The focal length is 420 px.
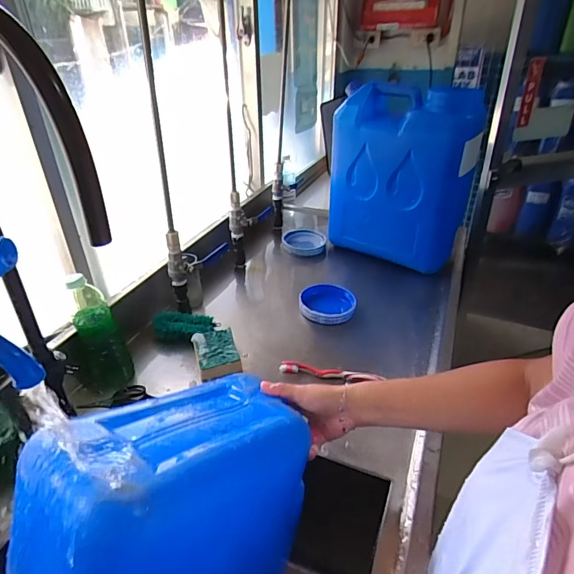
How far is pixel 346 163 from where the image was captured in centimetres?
103.8

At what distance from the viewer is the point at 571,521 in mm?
235

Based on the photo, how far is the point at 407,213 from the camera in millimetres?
996

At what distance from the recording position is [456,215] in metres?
1.008

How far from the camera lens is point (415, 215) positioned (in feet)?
3.275

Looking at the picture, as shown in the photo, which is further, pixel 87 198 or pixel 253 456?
pixel 253 456

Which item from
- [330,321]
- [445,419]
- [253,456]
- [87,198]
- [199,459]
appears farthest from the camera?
[330,321]

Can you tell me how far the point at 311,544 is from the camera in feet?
2.581

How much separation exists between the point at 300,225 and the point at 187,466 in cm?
115.8

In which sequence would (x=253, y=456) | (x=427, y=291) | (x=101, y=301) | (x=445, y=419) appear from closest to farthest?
1. (x=253, y=456)
2. (x=445, y=419)
3. (x=101, y=301)
4. (x=427, y=291)

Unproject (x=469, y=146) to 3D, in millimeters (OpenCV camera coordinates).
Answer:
(394, -302, 905)

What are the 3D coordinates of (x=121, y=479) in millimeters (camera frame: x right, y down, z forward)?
(-135, 157, 341)

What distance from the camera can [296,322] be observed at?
947 millimetres

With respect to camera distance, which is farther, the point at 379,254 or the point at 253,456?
the point at 379,254

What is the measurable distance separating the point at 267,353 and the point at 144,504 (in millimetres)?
488

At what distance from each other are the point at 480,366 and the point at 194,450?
1.134ft

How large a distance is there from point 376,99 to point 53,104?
2.715 ft

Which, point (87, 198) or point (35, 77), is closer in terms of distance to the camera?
point (35, 77)

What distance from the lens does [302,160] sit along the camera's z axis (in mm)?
1789

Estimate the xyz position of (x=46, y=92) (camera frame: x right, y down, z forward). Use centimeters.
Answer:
(-17.8, -14.4, 31.0)

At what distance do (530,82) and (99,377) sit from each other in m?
1.515

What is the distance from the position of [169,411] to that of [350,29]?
197.9cm

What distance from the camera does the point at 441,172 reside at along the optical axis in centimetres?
92.4
